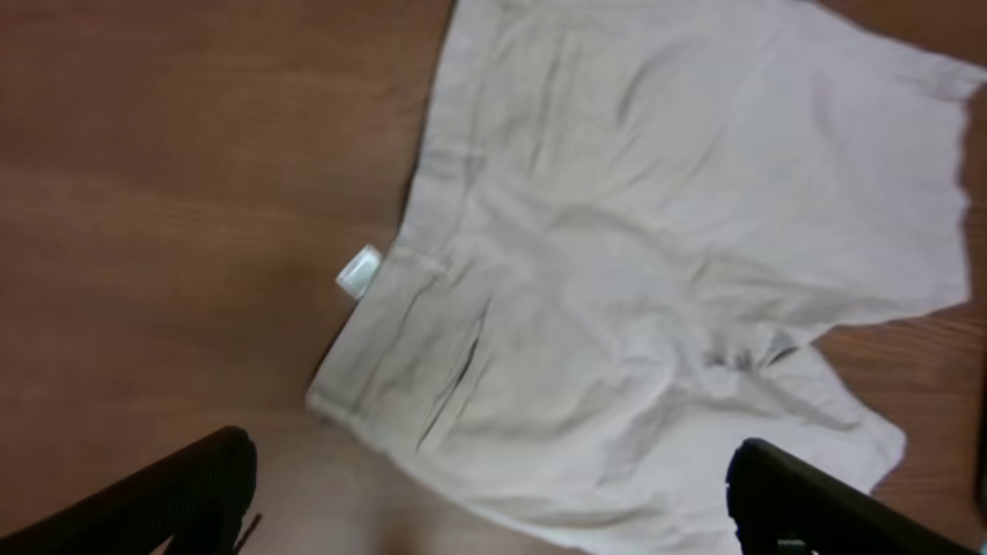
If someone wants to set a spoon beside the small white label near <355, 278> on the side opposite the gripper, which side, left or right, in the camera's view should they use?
left
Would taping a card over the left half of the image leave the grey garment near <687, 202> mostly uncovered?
yes
